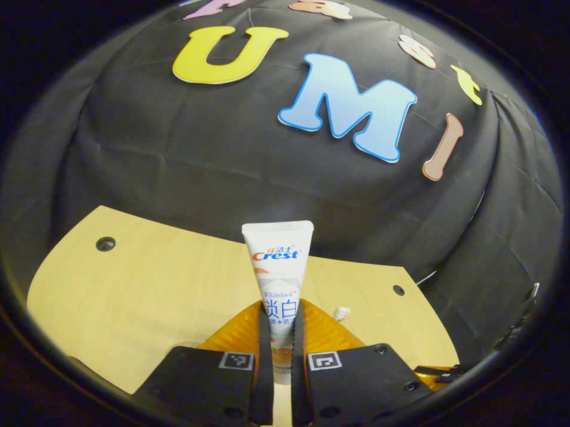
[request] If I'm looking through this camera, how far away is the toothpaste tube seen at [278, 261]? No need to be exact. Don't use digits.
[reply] nine centimetres
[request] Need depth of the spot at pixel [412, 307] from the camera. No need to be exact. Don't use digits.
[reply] forty-eight centimetres
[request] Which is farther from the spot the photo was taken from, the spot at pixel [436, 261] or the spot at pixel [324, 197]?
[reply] the spot at pixel [436, 261]
